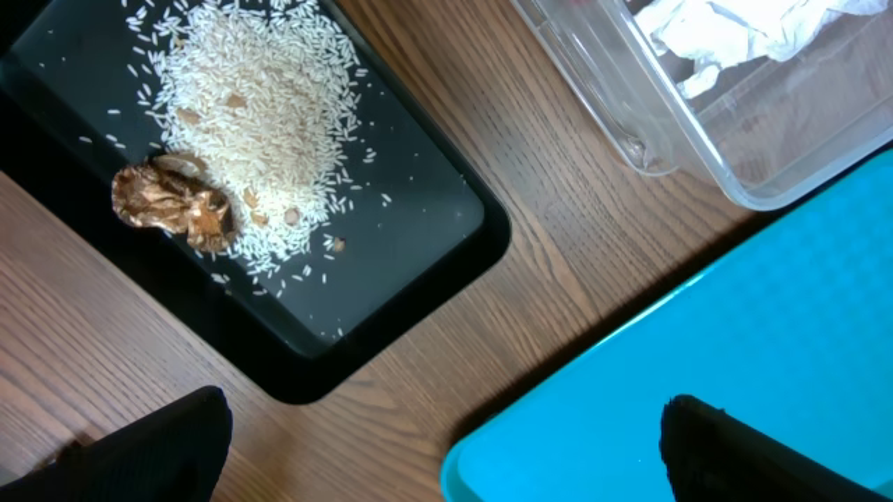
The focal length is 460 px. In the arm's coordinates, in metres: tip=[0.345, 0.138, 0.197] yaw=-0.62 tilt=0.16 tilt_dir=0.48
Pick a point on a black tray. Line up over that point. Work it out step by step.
Black tray: pixel (426, 243)
Going straight down, the gripper lands at: (425, 207)
Error right in the image ~ 0.000 m
Error up in the image ~ -0.024 m
Image right, in the arm's axes = (cos(yaw), sin(yaw)) = (cos(-0.62), sin(-0.62)) = (0.814, -0.581)
Image up, in the arm's axes = (-sin(yaw), cos(yaw)) = (0.581, 0.814)
Move = error right * image right + error up * image up = 0.000 * (0.814, -0.581) + (-0.024) * (0.581, 0.814) = (-0.014, -0.020) m
Target = tip + move = (0.345, 0.138) + (-0.014, -0.020) = (0.331, 0.118) m
Length of the move = sqrt((-0.014)**2 + (-0.020)**2) = 0.024 m
Already lined up (within 0.02 m)? 0.024 >= 0.02, so no
